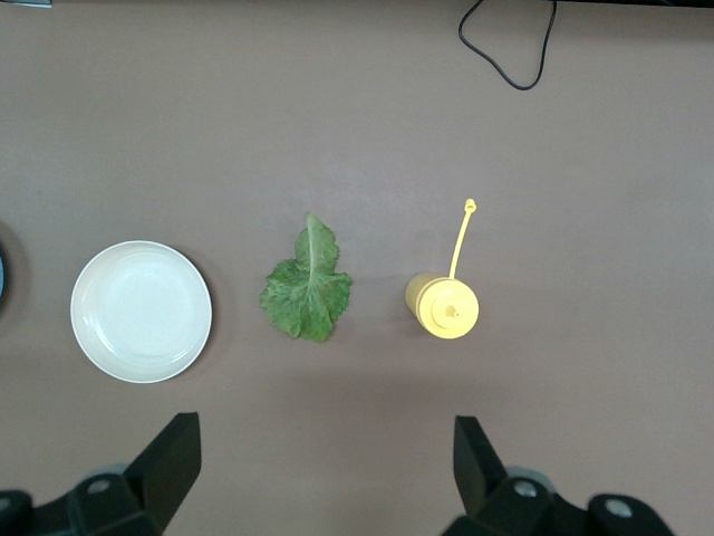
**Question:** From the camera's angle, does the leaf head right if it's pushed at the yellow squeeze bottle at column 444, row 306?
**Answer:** yes

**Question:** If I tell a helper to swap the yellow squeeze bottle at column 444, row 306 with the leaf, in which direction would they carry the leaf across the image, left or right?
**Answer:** right

